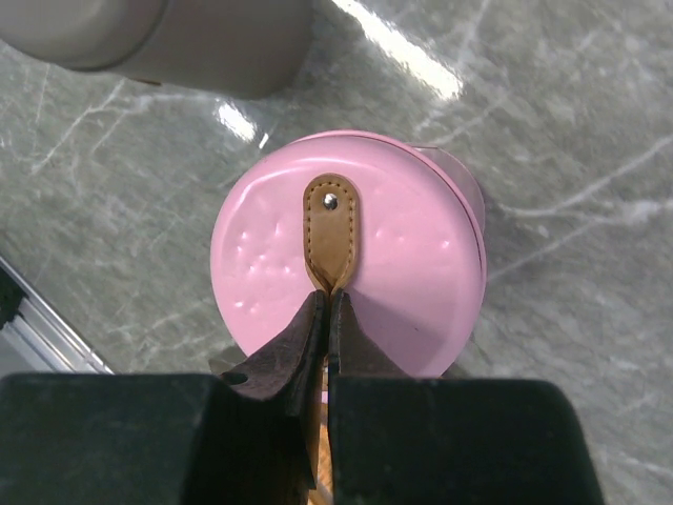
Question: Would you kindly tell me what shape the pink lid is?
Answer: The pink lid is round.

Question: Does the camera see the spot at (x=224, y=342) at a greater distance than the spot at (x=134, y=34)? (yes/no)
Answer: yes

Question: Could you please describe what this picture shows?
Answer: Dark gripper jaws are closed around a brown strap attached to a round pink lid, on a grey marble-patterned surface with a grey object nearby.

Question: distance camera the spot at (x=519, y=39)
Answer: I'd say 25.2 cm.

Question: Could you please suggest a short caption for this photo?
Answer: A gripper takes hold of a strap on a pink lid.

Question: Estimate depth: the brown leather strap @ (x=331, y=237).
Answer: Around 14.3 cm.

